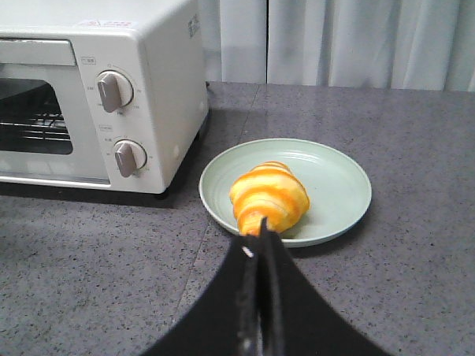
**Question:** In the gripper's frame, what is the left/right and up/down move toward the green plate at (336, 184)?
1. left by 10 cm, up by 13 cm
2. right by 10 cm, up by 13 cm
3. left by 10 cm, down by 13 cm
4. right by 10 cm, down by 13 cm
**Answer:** 4.

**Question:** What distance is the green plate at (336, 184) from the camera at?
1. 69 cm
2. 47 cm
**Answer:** 2.

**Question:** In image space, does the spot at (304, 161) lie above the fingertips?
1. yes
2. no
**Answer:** 1.

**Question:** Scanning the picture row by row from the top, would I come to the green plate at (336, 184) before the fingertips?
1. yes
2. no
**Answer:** 1.

